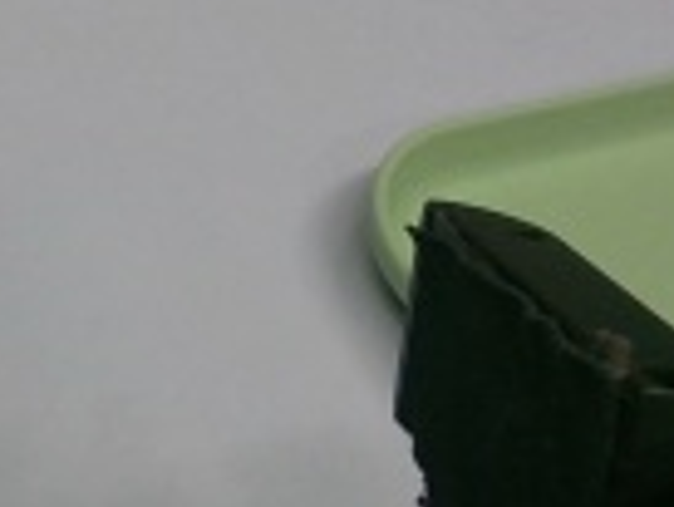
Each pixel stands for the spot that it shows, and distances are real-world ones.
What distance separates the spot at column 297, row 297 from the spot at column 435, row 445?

11.9 centimeters

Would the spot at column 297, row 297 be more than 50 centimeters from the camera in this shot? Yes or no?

no

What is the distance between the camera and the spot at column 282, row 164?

24.9 centimeters

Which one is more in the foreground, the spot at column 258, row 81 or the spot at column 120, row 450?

the spot at column 120, row 450

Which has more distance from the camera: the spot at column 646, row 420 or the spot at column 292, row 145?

the spot at column 292, row 145

